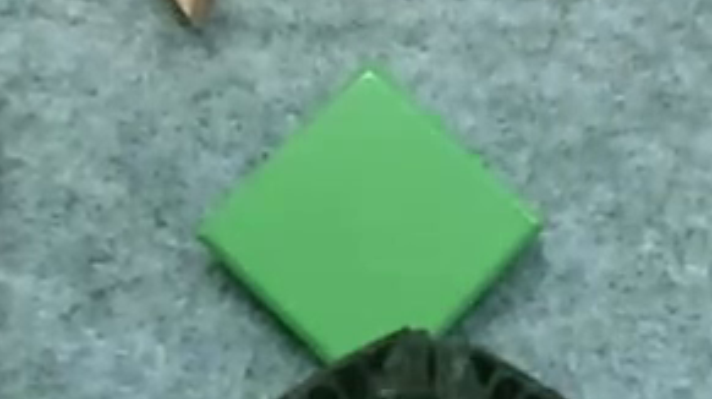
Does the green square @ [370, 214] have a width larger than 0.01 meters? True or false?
True.
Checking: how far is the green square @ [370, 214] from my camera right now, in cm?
That's 15.7 centimeters.
